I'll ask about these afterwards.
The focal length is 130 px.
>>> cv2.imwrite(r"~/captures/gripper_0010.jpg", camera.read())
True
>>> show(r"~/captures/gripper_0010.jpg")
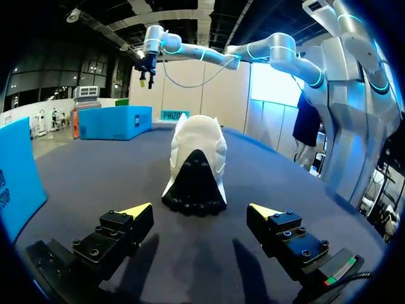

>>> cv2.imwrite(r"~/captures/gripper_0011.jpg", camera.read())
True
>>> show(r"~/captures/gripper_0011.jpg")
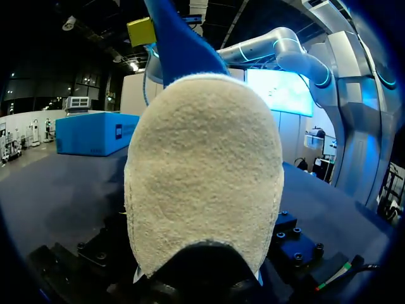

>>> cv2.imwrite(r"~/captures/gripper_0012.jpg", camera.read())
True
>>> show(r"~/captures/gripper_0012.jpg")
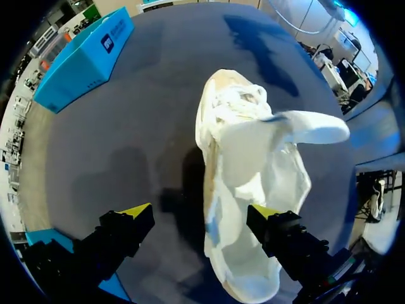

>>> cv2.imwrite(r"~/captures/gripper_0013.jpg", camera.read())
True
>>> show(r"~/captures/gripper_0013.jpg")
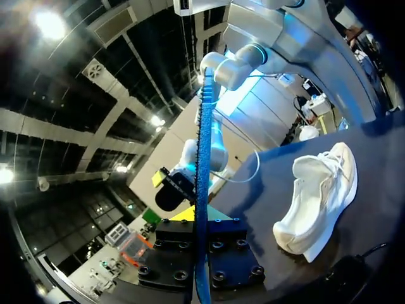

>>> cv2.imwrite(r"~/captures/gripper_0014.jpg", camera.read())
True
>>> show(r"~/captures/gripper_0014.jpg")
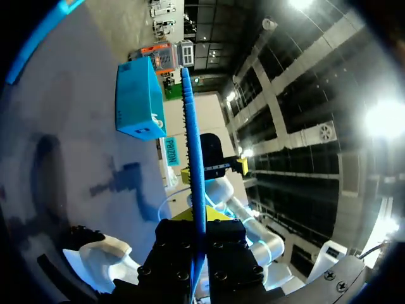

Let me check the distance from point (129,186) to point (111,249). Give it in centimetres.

34.5

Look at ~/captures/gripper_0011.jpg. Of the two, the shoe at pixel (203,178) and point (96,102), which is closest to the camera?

shoe at pixel (203,178)

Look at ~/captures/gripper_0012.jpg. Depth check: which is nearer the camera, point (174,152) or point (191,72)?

point (174,152)

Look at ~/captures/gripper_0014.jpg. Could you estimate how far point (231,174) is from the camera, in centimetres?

233.9

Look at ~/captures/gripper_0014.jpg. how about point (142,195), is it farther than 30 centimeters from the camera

yep

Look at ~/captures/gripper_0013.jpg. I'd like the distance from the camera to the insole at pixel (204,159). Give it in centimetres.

8.3

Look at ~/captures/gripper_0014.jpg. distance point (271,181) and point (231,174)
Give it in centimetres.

429.4

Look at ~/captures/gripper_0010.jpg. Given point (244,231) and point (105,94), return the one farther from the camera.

point (105,94)

